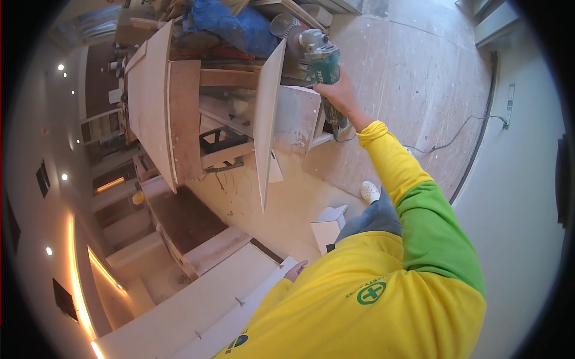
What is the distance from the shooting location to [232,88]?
162.4 cm

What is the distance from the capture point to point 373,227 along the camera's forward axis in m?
0.504

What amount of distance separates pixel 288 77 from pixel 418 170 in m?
1.290

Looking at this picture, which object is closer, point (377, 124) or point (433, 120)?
point (377, 124)

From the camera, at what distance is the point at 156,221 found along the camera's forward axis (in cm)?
260.3

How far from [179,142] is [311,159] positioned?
0.961 metres

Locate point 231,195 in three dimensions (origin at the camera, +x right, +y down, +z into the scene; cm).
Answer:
(-74.6, 19.4, 232.6)

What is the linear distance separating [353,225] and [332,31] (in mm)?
1200

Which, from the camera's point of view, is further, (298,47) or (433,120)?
(433,120)

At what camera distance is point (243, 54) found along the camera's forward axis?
119.2 cm

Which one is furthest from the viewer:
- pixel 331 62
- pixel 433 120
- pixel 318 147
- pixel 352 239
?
pixel 318 147

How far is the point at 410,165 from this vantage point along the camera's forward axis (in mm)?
302

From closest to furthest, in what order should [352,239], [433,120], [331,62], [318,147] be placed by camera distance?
1. [331,62]
2. [352,239]
3. [433,120]
4. [318,147]

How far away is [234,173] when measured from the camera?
6.816ft

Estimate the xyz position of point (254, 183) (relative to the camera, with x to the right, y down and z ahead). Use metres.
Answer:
(-0.351, 0.024, 1.896)

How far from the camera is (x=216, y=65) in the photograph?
5.548 feet

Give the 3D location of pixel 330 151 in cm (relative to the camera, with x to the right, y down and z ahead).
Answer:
(29.9, -20.8, 128.5)

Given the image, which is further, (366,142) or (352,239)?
(352,239)

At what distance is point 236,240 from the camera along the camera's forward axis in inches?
92.36

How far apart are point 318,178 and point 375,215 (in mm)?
904

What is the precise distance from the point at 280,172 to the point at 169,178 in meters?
0.953

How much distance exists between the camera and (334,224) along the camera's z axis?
115.8 cm

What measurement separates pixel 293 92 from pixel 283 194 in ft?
3.860
